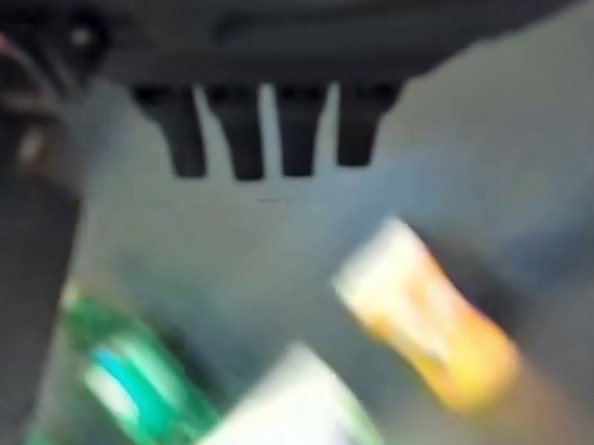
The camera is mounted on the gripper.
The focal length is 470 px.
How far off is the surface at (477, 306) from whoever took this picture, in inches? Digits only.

13.1

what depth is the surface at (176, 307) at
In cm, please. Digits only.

40.4

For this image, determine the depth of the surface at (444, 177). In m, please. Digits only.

0.321

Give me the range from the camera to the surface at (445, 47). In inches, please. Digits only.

2.6

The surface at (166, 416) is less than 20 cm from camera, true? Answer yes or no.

no

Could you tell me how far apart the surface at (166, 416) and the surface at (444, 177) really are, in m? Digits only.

0.274

